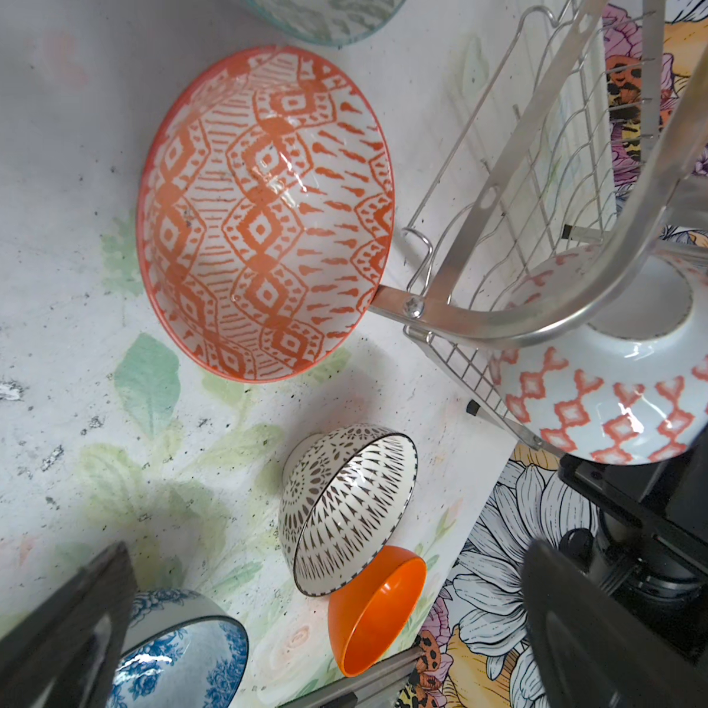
Q1. How far is the blue bowl at column 182, row 655 laterally from where the fingertips are? [centimeters]
A1. Looks like 9.0 centimetres left.

Q2. Check the distance from my fingertips to the orange-white patterned bowl at column 268, row 214. [centimeters]
A2. Approximately 15.5 centimetres.

Q3. Would you say the black-and-white lattice bowl at column 347, row 509 is less than 50 centimetres from the gripper's fingertips? Return a boolean.
A3. true

